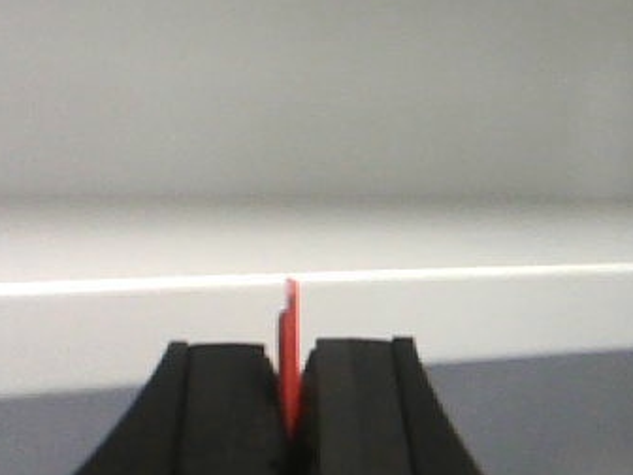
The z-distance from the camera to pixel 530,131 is 62.0 cm.
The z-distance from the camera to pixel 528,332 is 20.2 cm.
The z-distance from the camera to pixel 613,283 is 21.1 cm.
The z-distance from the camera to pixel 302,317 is 18.2 cm.
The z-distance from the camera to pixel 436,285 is 19.0 cm.
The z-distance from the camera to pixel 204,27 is 52.0 cm.
